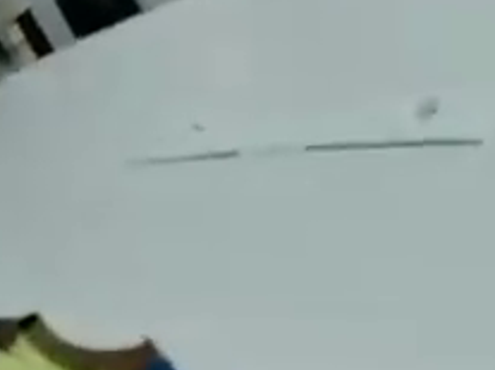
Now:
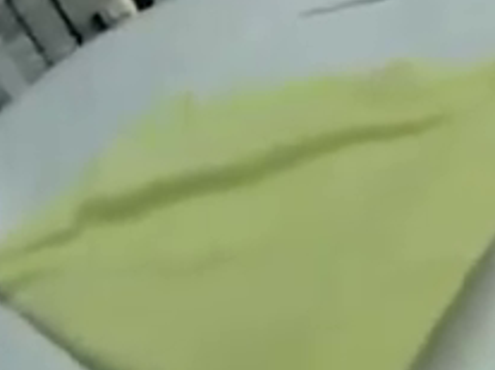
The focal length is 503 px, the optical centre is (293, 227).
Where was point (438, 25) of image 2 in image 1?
[266, 249]
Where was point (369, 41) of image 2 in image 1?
[186, 259]
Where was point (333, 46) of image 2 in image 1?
[150, 253]
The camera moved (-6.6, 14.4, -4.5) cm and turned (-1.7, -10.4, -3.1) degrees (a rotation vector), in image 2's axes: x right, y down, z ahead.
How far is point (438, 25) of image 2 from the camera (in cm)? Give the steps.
Same point in image 1: (266, 249)
Lens distortion: too large to triangulate
Depth by eye ~ 31.6 cm
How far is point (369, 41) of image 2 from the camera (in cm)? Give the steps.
Same point in image 1: (186, 259)
Lens distortion: too large to triangulate
Depth by eye ~ 34.6 cm
